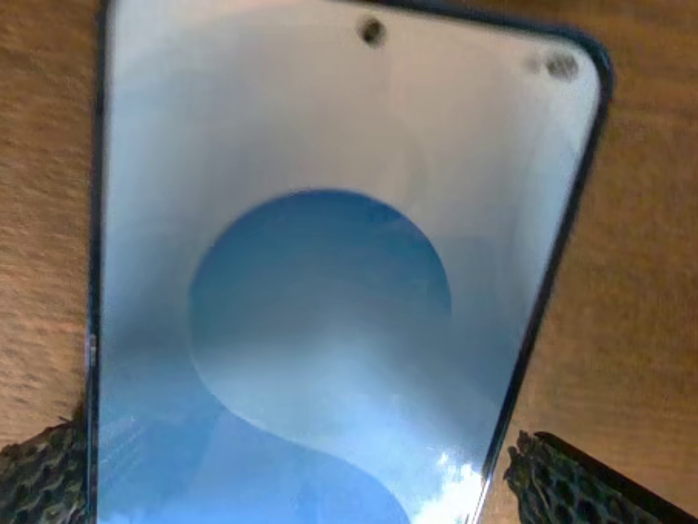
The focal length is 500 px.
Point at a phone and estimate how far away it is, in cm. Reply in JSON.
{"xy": [349, 141], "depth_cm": 8.0}
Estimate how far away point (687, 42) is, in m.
0.084
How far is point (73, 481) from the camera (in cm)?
9.7
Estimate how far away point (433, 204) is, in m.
0.084
